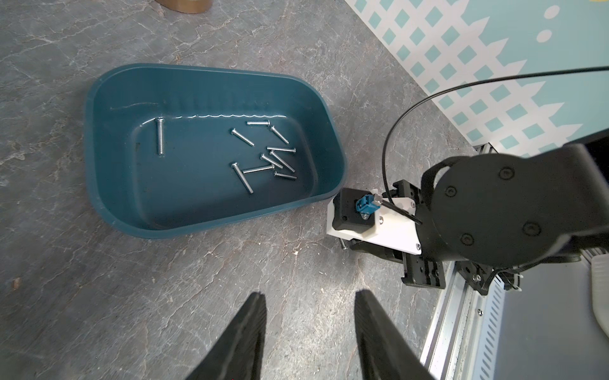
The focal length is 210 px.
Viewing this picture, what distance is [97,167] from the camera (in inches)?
6.39

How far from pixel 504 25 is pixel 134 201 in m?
0.725

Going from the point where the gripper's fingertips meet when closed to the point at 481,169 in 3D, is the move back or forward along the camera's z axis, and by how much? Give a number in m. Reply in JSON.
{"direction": "forward", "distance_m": 0.039}

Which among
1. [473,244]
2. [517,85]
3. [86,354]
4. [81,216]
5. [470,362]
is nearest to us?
[473,244]

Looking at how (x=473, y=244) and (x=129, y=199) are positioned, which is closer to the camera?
(x=473, y=244)

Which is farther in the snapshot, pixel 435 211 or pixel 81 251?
pixel 81 251

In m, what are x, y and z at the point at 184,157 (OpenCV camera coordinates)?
(-0.143, -0.030, 0.250)

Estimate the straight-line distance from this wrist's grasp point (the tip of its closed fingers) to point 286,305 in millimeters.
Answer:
167

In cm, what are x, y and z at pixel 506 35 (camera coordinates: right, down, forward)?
(43.2, -30.2, 45.8)

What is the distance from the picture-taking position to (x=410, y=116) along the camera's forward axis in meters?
0.484

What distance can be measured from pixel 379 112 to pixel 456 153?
22.7 cm

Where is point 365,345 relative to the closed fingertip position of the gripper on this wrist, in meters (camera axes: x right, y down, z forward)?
(0.022, 0.007, -0.014)

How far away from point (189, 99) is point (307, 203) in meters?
0.178

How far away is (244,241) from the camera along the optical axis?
24.7 centimetres

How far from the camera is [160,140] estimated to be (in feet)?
0.797

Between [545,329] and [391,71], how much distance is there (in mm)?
586

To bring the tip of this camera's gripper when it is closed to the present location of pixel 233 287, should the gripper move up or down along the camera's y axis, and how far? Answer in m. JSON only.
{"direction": "down", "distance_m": 0.052}

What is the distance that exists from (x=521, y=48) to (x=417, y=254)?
21.45 inches

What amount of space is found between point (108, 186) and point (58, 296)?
0.095 metres

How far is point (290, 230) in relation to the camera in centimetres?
27.4

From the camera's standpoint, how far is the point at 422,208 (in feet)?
0.705

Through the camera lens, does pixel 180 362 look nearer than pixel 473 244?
No

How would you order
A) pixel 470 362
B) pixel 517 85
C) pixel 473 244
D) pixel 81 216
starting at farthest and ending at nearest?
pixel 517 85 → pixel 470 362 → pixel 81 216 → pixel 473 244

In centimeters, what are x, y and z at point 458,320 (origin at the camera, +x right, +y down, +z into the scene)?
(23.8, 20.0, 33.2)

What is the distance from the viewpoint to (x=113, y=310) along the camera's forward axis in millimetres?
184

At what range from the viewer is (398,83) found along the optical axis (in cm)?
51.3

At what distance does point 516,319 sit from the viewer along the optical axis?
1.250ft
